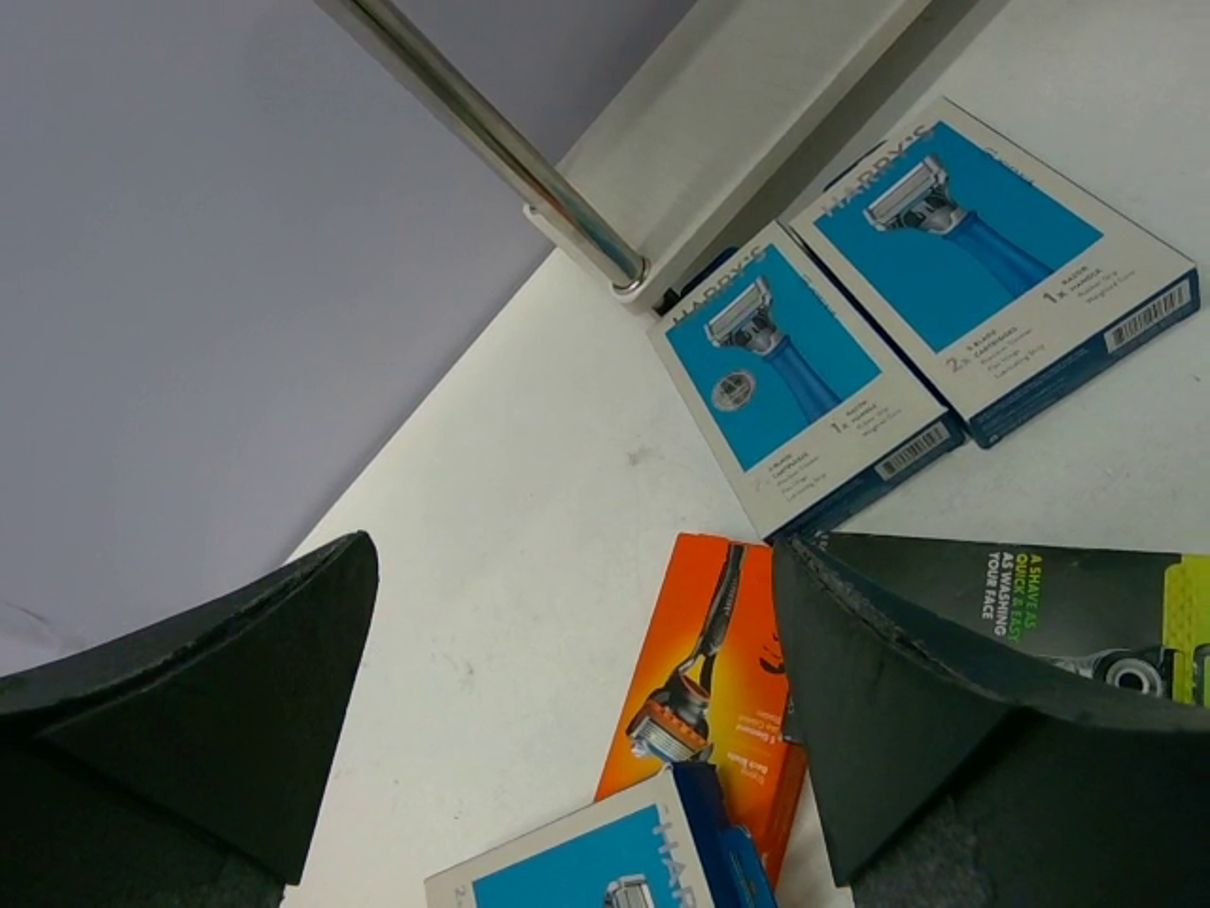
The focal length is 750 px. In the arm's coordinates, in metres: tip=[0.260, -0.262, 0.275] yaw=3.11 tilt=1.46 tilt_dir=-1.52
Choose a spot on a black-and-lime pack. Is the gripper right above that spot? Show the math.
Black-and-lime pack: pixel (1059, 606)
Spot straight below the gripper: (940, 755)
Error right in the picture: about 0.067 m
Error up in the picture: about 0.037 m
Picture right, in the arm's axes = (cos(yaw), sin(yaw)) = (cos(3.11), sin(3.11)) = (-1.000, 0.032)
Picture up, in the arm's axes = (-sin(yaw), cos(yaw)) = (-0.032, -1.000)
Move = error right * picture right + error up * picture up = 0.067 * (-1.000, 0.032) + 0.037 * (-0.032, -1.000) = (-0.068, -0.035) m
New position = tip + move = (0.260, -0.262) + (-0.068, -0.035) = (0.192, -0.297) m
Length of the move = sqrt((-0.068)^2 + (-0.035)^2) = 0.076 m
Lined up (within 0.02 m)? 0.076 >= 0.02, so no
